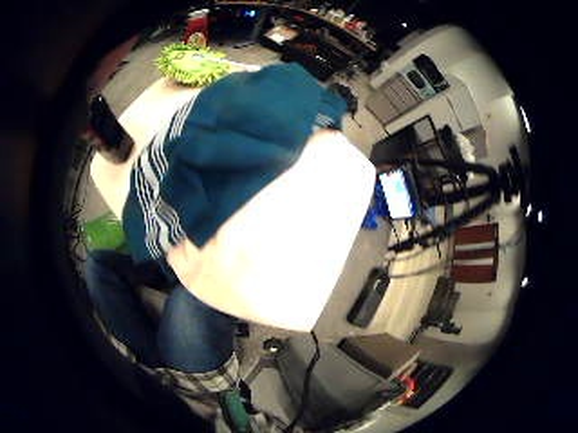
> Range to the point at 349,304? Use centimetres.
Roughly 24.3 centimetres.
